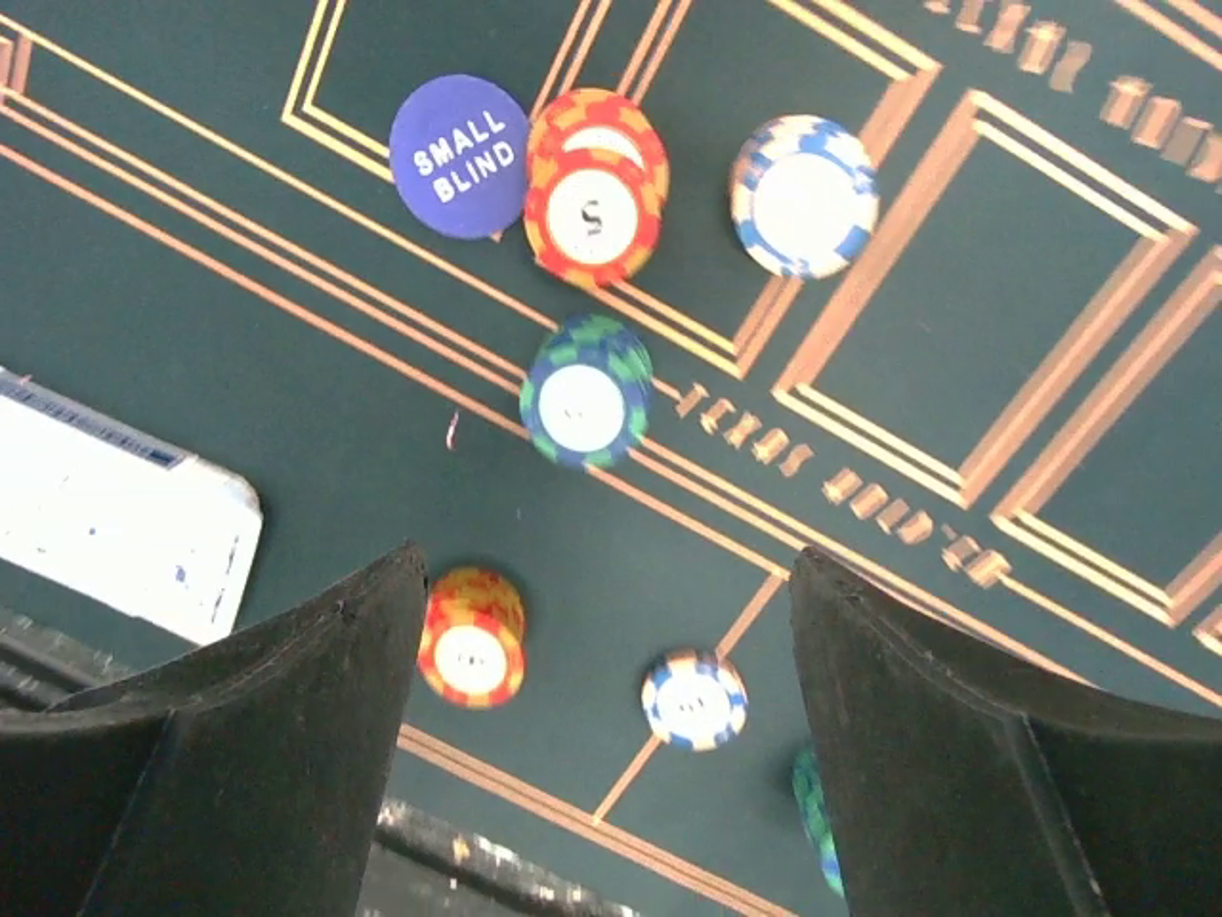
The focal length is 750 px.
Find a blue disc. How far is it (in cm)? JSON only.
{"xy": [461, 128], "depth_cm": 23.0}
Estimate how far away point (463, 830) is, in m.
0.346
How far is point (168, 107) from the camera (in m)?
0.240
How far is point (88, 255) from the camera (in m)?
0.261
